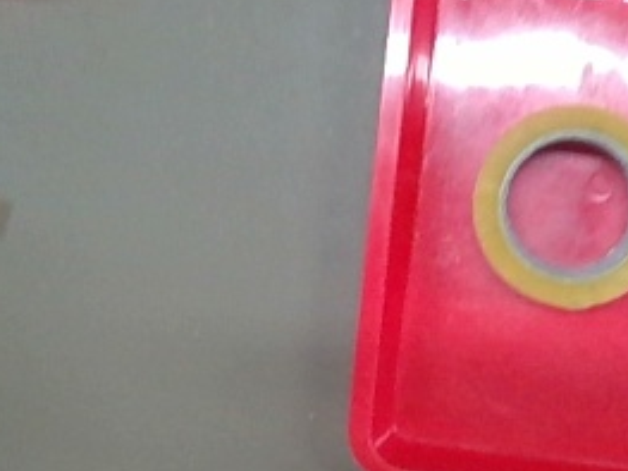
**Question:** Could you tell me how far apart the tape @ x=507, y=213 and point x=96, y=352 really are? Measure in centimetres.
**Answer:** ~27.5 centimetres

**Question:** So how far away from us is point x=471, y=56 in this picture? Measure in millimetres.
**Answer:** I'd say 555 millimetres.

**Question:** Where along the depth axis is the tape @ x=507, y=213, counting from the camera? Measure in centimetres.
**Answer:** The tape @ x=507, y=213 sits about 55.5 centimetres away.

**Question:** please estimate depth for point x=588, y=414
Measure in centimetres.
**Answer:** Depth: 55.2 centimetres.

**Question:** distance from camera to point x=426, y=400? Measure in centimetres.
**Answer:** It's 57.3 centimetres away.

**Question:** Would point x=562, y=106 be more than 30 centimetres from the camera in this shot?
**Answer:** Yes.

